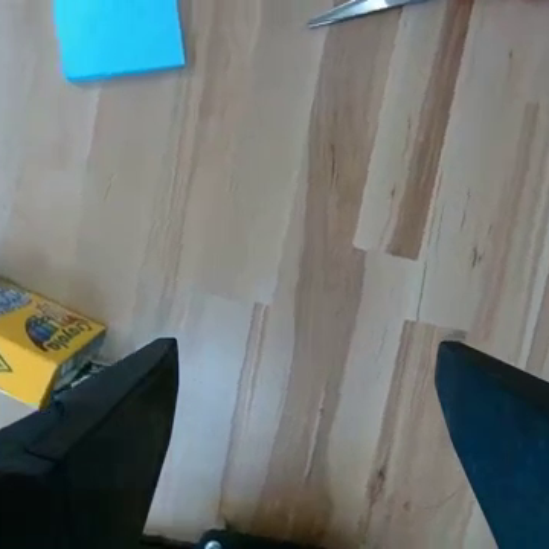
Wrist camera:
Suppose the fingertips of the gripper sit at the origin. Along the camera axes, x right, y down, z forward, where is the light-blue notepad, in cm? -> (-10.7, -17.3, 20.1)
